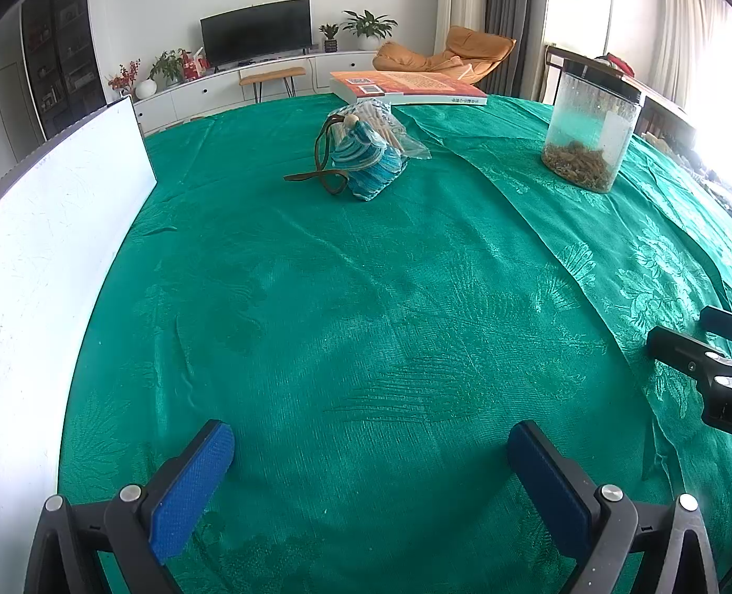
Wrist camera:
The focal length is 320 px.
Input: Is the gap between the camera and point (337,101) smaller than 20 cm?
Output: No.
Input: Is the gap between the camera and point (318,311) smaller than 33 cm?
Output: Yes.
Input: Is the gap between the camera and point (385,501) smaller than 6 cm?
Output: No.
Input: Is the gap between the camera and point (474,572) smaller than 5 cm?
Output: No.
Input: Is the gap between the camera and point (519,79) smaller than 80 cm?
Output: No.
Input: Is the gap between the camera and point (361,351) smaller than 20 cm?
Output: Yes.
